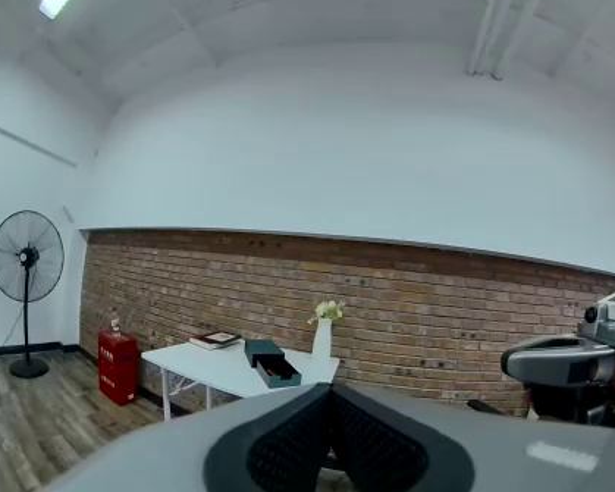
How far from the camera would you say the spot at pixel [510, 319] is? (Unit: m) 0.938 m
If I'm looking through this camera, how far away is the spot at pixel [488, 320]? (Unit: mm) 975 mm
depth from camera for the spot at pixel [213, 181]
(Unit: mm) 1459 mm
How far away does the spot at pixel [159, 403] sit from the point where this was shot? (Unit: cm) 136.6 cm
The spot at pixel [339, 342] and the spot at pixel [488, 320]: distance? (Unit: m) 0.874 m
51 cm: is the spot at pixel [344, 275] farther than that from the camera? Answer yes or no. Yes
